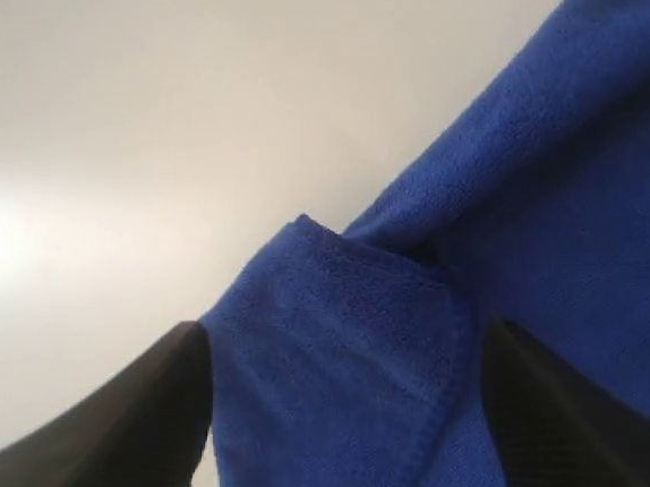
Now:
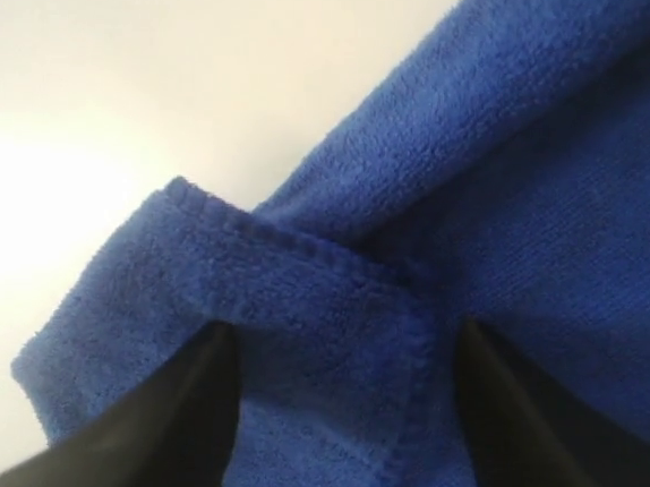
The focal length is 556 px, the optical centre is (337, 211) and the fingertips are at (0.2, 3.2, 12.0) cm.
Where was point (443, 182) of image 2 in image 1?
[476, 204]
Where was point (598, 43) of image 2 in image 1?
[572, 116]
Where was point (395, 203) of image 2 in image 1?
[448, 216]
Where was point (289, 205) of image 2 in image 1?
[375, 221]
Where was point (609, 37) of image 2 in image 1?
[578, 112]
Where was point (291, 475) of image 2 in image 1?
[372, 411]
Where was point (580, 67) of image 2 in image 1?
[561, 130]
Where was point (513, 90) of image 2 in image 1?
[521, 143]
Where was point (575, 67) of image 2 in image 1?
[558, 130]
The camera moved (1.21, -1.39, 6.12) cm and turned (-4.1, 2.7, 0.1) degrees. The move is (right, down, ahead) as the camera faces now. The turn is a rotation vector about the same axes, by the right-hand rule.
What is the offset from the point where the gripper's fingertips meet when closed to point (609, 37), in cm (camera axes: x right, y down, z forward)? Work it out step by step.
Same point in image 1: (578, 112)
Lens distortion: small
With the camera's turn undone = (578, 112) rotated by (4.1, -2.7, -0.1) degrees = (551, 72)
Shift in x = 551 - 609 = -58 px
Pixels from centre = 551 - 337 = 214 px
Depth = (focal length · move right - pixels from centre · move ahead) / shift = (556 · 1.21 - 214 · 6.12) / (-58) = (672.76 - 1309.68) / (-58) = -636.92 / (-58) = 11.0 cm
Right of the camera = (x - centre x) · depth / focal length = (609 - 337) · 11.0 / 556 = 5.4 cm
Down from the camera = (y - centre y) · depth / focal length = (37 - 211) · 11.0 / 556 = -3.4 cm
Offset = (right, down, depth) - fingertips = (5.4, -3.4, 11.0) - (0.2, 3.2, 12.0) = (5.2, -6.6, -1.0) cm
Between the fingers? no
